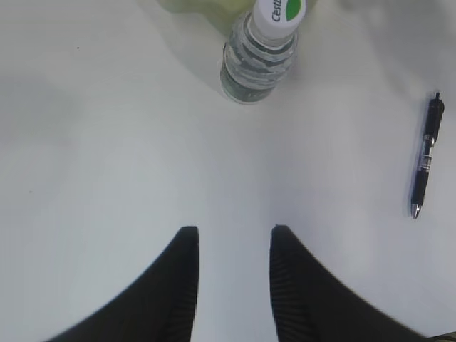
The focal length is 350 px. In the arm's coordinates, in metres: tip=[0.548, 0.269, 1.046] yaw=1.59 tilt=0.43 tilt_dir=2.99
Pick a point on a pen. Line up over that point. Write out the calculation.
Pen: pixel (436, 110)
Going straight down, the gripper lands at: (212, 203)
Error right in the picture ≈ 0.255 m
Error up in the picture ≈ 0.108 m
Picture right, in the arm's axes = (cos(yaw), sin(yaw)) = (cos(1.59), sin(1.59)) = (-0.019, 1.000)
Picture up, in the arm's axes = (-sin(yaw), cos(yaw)) = (-1.000, -0.019)
Move = error right × picture right + error up × picture up = 0.255 × (-0.019, 1.000) + 0.108 × (-1.000, -0.019) = (-0.113, 0.253) m
Target = tip + move = (0.548, 0.269) + (-0.113, 0.253) = (0.435, 0.522) m
Distance to move = √((-0.113)² + 0.253²) = 0.277 m
Lined up already (within 0.02 m)? 0.277 ≥ 0.02, so no
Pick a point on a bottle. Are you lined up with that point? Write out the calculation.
Bottle: pixel (260, 48)
Going straight down, the gripper lands at: (212, 203)
Error right in the picture ≈ 0.029 m
Error up in the picture ≈ 0.124 m
Picture right, in the arm's axes = (cos(yaw), sin(yaw)) = (cos(1.59), sin(1.59)) = (-0.019, 1.000)
Picture up, in the arm's axes = (-sin(yaw), cos(yaw)) = (-1.000, -0.019)
Move = error right × picture right + error up × picture up = 0.029 × (-0.019, 1.000) + 0.124 × (-1.000, -0.019) = (-0.125, 0.027) m
Target = tip + move = (0.548, 0.269) + (-0.125, 0.027) = (0.423, 0.296) m
Distance to move = √((-0.125)² + 0.027²) = 0.128 m
Lined up (within 0.02 m)? 0.128 ≥ 0.02, so no
